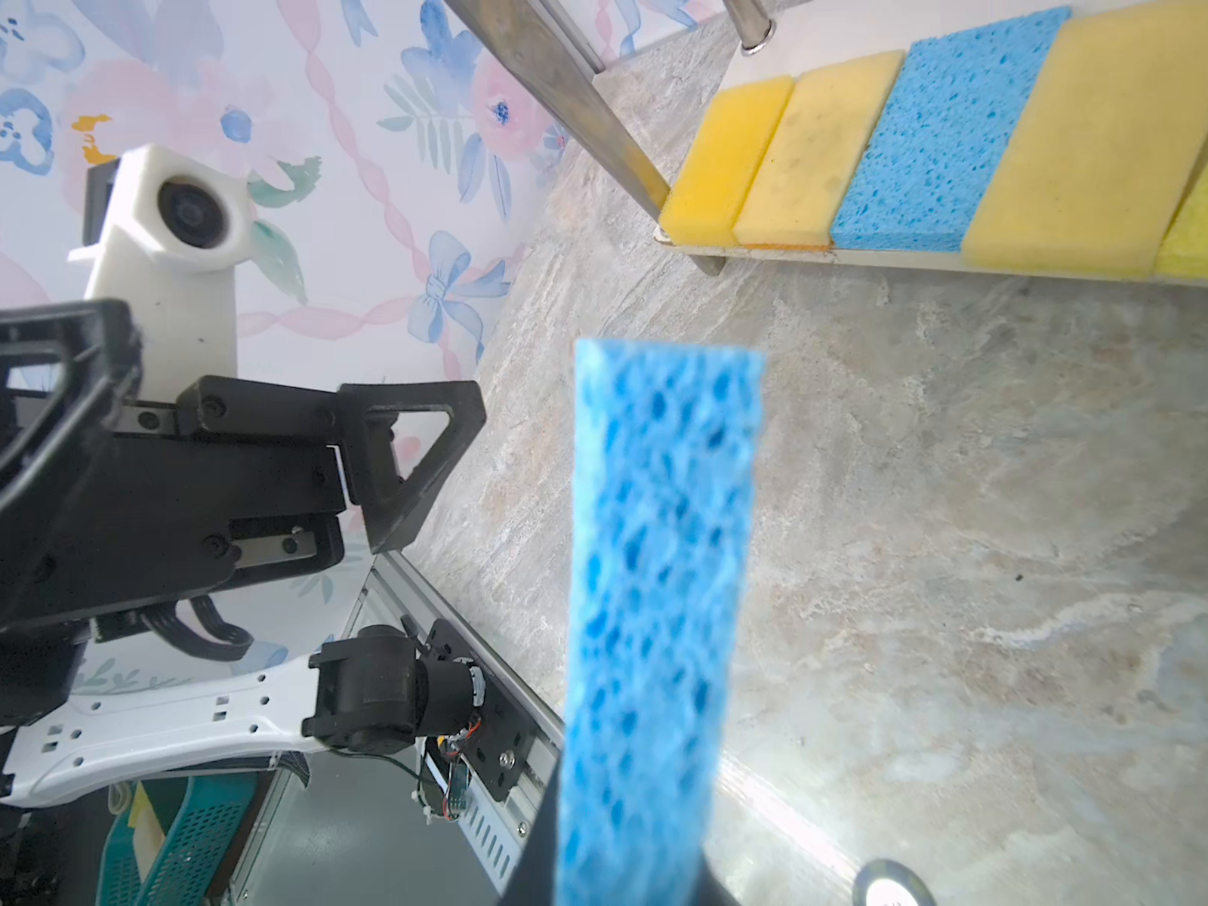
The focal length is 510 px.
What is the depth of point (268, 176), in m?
0.56
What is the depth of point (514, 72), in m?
0.32
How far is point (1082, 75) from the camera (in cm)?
23.8
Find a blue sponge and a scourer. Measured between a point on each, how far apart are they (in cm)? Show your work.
Blue sponge: pixel (969, 73), depth ≈ 27.8 cm
Scourer: pixel (1090, 180), depth ≈ 22.3 cm
Offset across the image ≈ 8.4 cm
Depth offset = 27.8 - 22.3 = 5.5 cm
Distance = √(offset across the image² + depth offset²) = √(8.4² + 5.5²) = 10.0 cm
